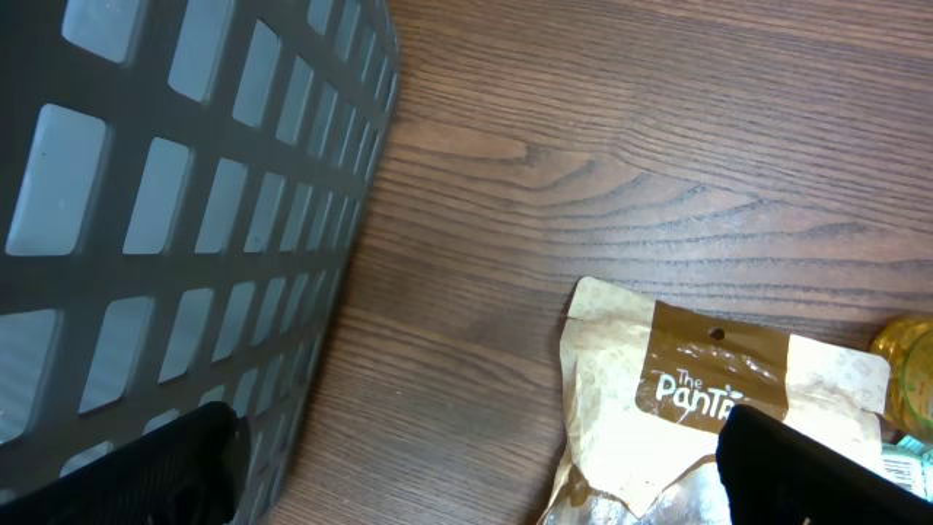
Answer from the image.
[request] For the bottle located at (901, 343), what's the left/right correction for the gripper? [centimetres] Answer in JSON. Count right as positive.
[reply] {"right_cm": 21.3}
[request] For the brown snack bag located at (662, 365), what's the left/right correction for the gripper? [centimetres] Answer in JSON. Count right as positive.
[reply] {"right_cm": 10.0}
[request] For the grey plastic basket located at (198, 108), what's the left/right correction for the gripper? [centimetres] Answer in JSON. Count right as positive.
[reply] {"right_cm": -7.1}
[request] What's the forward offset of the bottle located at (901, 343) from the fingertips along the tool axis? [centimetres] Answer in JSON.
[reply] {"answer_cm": 11.9}
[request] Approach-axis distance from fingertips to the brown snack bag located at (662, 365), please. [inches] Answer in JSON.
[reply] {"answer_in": 4.8}
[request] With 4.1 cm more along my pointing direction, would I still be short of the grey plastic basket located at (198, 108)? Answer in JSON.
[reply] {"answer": true}
